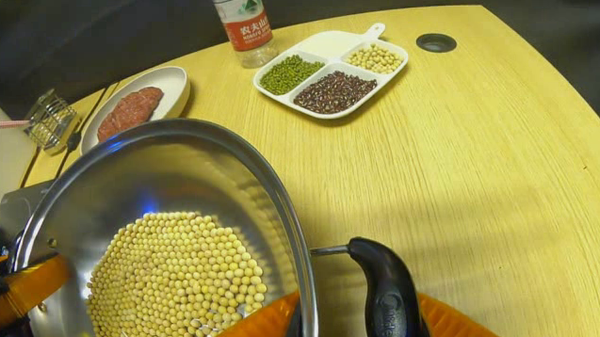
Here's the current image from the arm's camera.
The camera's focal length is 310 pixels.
The distance from the camera to the spot at pixel (276,326) is 10.5 cm.
The distance from the camera to the spot at pixel (194,229) is 22.5 cm.
The distance from the camera to the spot at pixel (575,163) is 18.1 cm.
The distance from the camera to the spot at pixel (535,168) is 19.5 cm.
The distance from the camera to the spot at pixel (334,100) is 29.7 cm.
The distance from the camera to the spot at pixel (240,296) is 18.2 cm.
